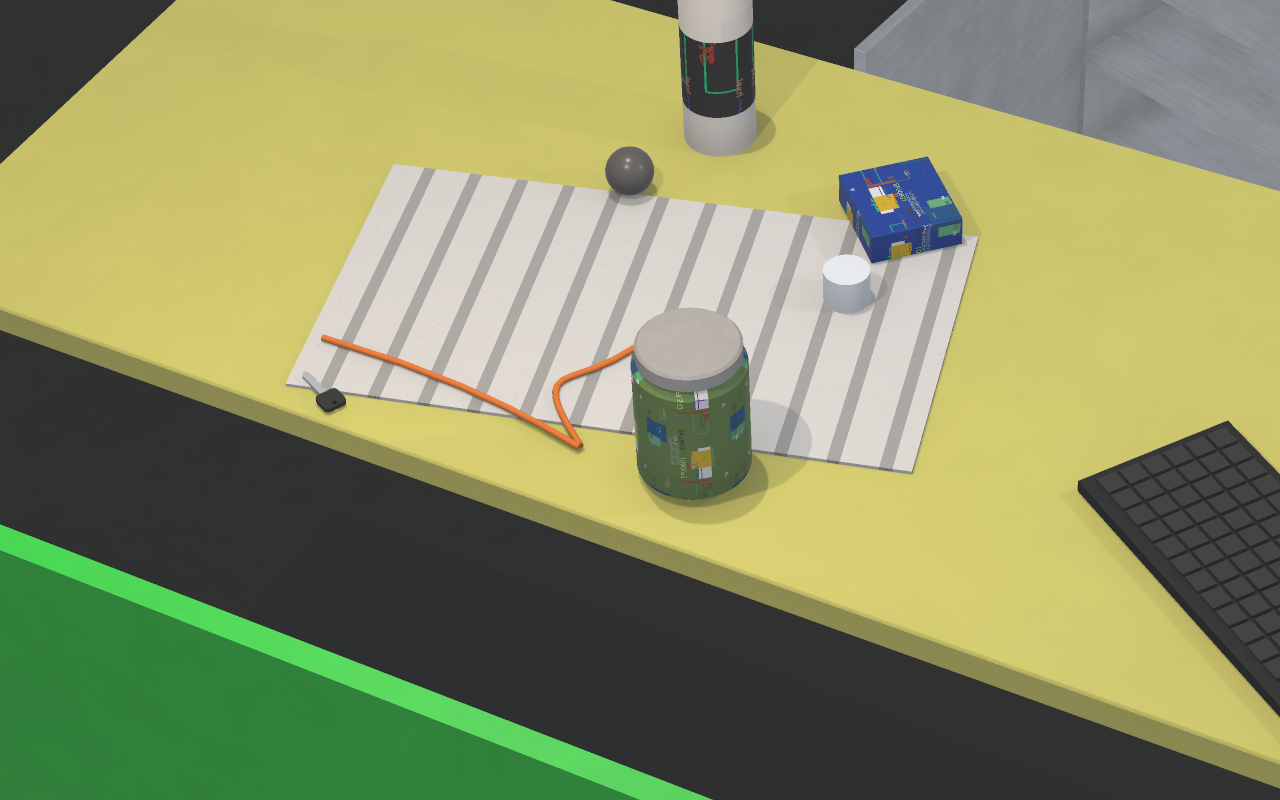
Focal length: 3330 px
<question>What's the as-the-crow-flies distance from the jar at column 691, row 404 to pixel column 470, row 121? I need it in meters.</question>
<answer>Roughly 0.52m.</answer>
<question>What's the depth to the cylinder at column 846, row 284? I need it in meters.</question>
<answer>Roughly 2.56m.</answer>
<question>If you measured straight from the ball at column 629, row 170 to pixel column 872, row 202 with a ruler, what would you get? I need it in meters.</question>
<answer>Roughly 0.20m.</answer>
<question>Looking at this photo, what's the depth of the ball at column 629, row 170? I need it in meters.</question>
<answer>Roughly 2.67m.</answer>
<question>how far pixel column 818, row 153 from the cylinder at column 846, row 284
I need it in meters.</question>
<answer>Roughly 0.21m.</answer>
